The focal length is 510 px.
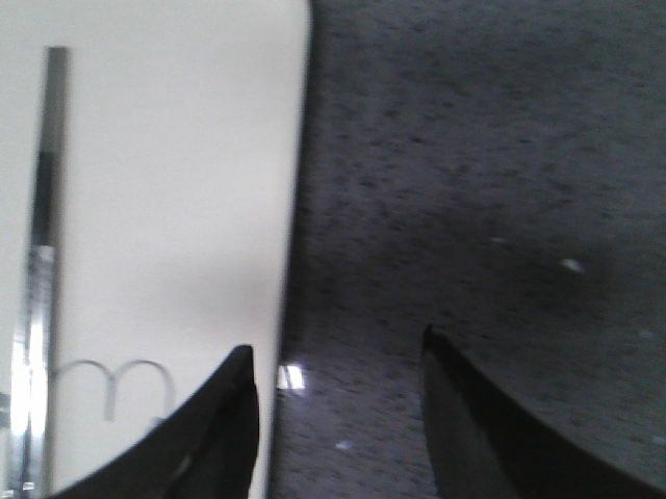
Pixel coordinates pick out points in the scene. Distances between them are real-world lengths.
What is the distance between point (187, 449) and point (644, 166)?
7.72 inches

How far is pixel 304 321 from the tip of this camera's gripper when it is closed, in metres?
0.082

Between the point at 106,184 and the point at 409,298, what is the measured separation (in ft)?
0.404

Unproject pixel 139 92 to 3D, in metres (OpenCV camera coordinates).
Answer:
(-0.072, -0.055, 0.195)

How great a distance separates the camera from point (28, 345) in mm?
195

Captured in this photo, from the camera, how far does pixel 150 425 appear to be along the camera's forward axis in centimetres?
19.6

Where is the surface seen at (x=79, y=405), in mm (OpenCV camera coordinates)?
(-94, 64, 195)

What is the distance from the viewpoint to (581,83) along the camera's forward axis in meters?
0.197

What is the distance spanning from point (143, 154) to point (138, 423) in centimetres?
10.2

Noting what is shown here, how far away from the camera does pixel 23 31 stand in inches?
7.64

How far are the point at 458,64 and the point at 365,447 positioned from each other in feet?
0.495

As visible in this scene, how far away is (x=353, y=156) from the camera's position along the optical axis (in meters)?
0.197

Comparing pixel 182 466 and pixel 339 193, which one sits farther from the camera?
pixel 339 193

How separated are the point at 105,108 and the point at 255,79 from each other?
58 millimetres

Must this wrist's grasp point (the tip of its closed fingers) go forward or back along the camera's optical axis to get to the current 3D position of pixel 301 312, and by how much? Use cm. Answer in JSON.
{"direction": "forward", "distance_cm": 8.1}

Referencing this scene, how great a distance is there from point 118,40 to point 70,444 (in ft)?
0.504

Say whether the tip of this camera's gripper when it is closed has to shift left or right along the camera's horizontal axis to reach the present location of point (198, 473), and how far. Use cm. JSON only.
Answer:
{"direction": "left", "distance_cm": 2.0}

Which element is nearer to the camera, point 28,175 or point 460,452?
point 460,452

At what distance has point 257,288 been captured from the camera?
0.641 feet

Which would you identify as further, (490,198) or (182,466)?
(490,198)

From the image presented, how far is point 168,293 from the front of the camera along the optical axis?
0.196 m

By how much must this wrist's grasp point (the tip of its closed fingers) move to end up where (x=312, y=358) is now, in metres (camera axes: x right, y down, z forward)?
(-0.010, 0.015, 0.081)

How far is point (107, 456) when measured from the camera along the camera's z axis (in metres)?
0.196

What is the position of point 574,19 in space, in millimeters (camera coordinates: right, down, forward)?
(94, -83, 197)

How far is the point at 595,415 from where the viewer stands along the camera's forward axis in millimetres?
198
